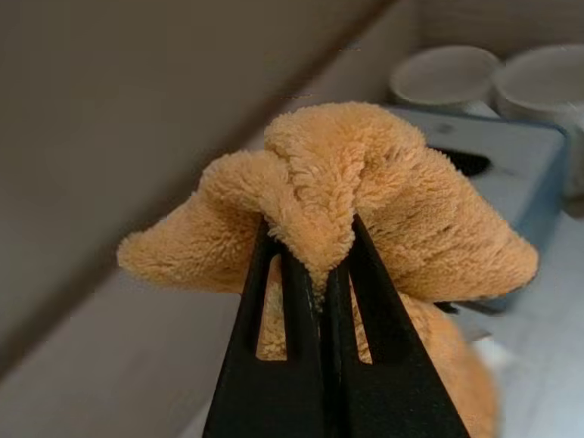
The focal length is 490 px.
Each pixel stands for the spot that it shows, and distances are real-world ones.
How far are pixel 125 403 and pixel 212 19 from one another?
25.8cm

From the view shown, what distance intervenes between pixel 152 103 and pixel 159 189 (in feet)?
0.182

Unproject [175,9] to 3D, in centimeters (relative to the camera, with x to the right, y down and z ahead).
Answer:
(-7.0, -12.6, 29.4)

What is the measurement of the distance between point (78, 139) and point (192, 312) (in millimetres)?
143

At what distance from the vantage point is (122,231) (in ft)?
1.006

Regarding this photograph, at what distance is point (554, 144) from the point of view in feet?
1.126

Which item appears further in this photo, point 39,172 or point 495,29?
point 495,29

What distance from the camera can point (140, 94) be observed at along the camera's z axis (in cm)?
29.0

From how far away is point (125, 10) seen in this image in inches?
10.64

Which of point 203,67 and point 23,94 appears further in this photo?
point 203,67

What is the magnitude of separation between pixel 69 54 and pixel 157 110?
6.4cm

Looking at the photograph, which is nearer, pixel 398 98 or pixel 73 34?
pixel 73 34

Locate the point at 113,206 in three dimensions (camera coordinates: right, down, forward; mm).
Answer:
(-109, -8, 295)

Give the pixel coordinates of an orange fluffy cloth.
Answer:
(384, 203)

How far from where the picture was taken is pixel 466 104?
0.406 m

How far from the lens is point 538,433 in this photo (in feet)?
0.980

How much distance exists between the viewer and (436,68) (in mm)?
446

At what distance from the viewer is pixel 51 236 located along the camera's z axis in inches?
10.53
